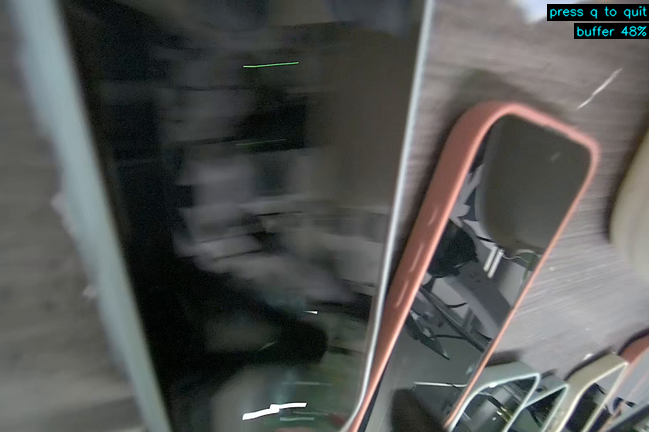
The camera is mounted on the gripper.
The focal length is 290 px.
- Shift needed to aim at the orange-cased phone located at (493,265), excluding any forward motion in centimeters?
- 8.9 centimetres to the right and 2.4 centimetres up.
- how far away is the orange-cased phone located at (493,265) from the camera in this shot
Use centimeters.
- 12.5 centimetres.
